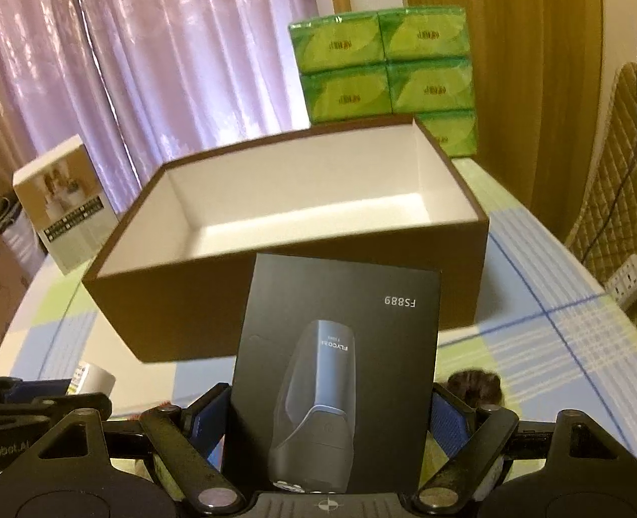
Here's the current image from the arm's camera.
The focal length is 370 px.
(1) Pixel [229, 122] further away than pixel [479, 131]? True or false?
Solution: true
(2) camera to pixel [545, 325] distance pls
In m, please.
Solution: ~0.305 m
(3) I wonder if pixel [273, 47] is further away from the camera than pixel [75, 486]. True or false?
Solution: true
